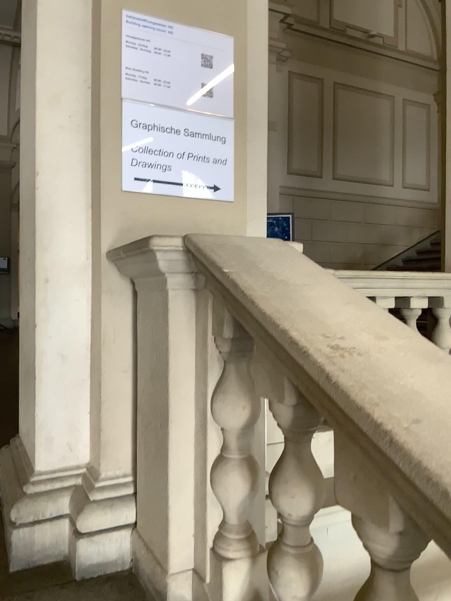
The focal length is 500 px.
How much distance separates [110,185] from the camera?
1.67 metres

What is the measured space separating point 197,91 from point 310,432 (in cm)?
131

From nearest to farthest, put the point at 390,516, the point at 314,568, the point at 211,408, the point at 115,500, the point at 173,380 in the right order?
1. the point at 390,516
2. the point at 314,568
3. the point at 211,408
4. the point at 173,380
5. the point at 115,500

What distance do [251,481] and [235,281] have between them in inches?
29.6

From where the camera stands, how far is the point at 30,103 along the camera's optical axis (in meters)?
1.72

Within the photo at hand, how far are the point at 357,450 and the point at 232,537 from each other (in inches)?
25.5

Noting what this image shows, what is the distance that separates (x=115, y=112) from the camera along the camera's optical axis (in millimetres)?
1661

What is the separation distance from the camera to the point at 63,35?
5.72 ft

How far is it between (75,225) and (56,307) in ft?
0.97

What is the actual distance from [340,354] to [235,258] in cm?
41

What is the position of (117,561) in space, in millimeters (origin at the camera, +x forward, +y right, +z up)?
(1585, -338, -844)

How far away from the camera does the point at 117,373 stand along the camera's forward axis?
167 centimetres

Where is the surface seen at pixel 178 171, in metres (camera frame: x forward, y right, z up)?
(1.77, -0.16, 0.43)

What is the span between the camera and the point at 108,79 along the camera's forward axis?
5.45 ft

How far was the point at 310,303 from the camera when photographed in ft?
3.15

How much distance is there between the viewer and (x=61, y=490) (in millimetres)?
1656

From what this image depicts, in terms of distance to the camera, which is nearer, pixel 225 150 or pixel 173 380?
pixel 173 380

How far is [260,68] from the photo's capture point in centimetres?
208

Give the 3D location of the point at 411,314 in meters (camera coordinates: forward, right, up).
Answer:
(2.75, 1.02, -0.11)

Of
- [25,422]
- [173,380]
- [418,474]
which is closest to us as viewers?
[418,474]

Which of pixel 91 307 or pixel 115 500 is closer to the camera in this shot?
pixel 115 500

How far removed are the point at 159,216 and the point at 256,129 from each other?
2.08ft

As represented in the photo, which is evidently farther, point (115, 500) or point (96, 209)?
point (96, 209)
